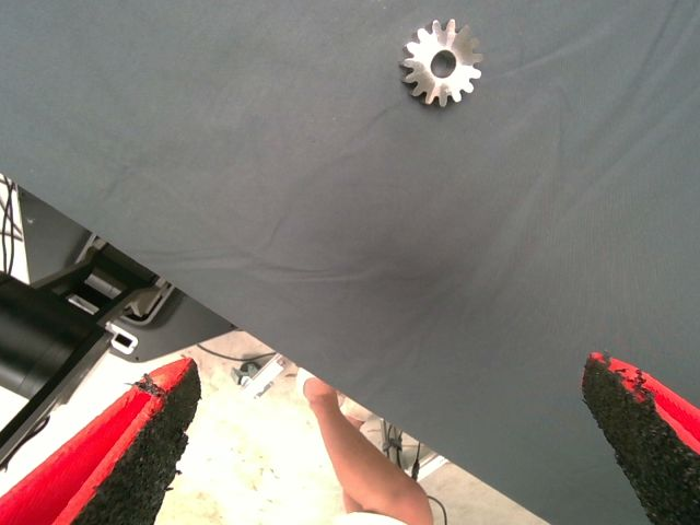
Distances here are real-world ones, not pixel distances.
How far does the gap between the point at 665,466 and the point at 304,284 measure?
292 mm

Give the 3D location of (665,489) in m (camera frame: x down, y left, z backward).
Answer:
(0.041, -0.054, -0.073)

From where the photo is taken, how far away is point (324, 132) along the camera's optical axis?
29.9 cm

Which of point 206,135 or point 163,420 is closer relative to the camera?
point 163,420

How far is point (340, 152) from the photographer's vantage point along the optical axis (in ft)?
1.00

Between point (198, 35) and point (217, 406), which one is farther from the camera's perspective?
point (217, 406)

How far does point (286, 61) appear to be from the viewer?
0.28 m

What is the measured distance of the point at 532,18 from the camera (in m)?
0.27

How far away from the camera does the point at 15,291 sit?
20.44 inches

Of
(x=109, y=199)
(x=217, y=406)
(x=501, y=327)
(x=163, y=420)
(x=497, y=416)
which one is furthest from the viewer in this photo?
(x=217, y=406)

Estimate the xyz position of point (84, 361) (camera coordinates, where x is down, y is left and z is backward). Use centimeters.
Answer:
(13.5, 35.0, -53.4)

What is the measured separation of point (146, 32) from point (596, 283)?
1.273 ft

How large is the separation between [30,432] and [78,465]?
0.56 meters

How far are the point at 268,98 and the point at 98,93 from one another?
0.11m

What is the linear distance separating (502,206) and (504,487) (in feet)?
1.06

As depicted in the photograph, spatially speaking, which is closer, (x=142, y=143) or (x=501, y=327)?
(x=142, y=143)

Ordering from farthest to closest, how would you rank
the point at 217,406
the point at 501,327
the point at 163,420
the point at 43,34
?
the point at 217,406 → the point at 501,327 → the point at 43,34 → the point at 163,420

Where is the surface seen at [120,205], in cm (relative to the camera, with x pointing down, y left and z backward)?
(-3.9, 17.7, -31.3)

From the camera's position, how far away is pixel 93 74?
276 mm

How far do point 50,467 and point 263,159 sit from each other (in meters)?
0.26

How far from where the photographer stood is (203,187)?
12.25 inches

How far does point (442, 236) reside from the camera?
0.33 m

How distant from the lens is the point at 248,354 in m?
1.31
